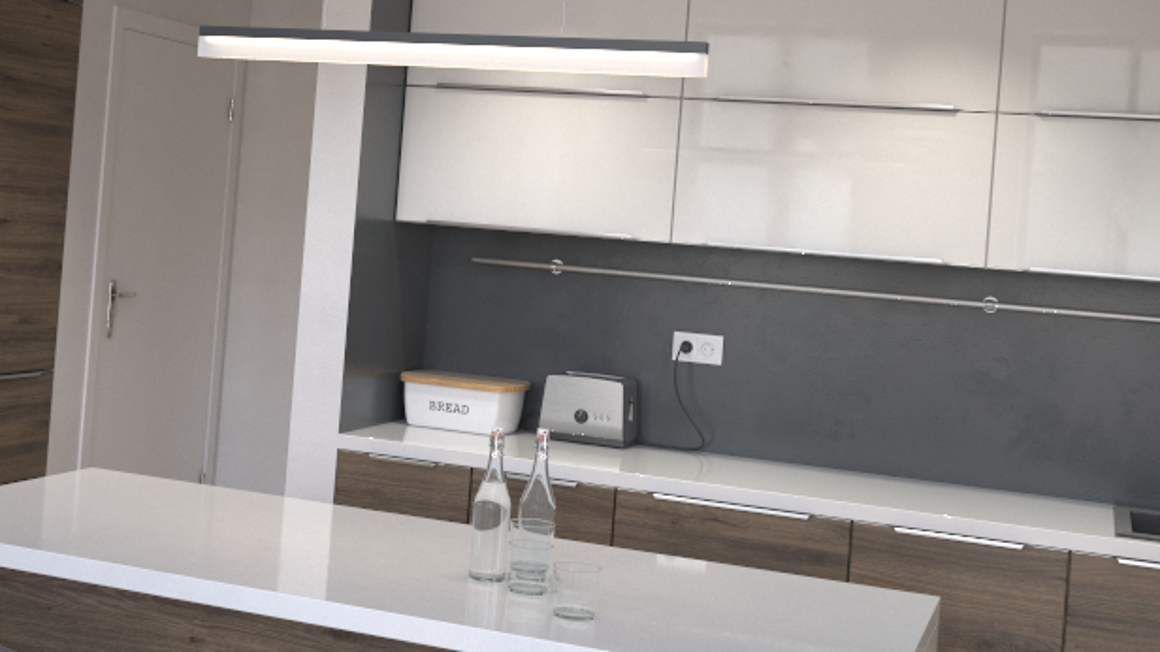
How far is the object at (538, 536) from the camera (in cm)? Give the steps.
Edges: (541, 429), (541, 598)
True size ≈ 28.4 cm
Apparent size = 598 - 429 = 169 px
Focal length ≈ 1670 px
Distance from the camera = focal length · true size / apparent size = 1670 · 28.4 / 169 = 280.6 cm
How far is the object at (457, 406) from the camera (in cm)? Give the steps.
Edges: (404, 396), (522, 410)
True size ≈ 35.7 cm
Apparent size = √((522 - 404)² + (410 - 396)²) = 119 px
Distance from the camera = focal length · true size / apparent size = 1670 · 35.7 / 119 = 501.0 cm
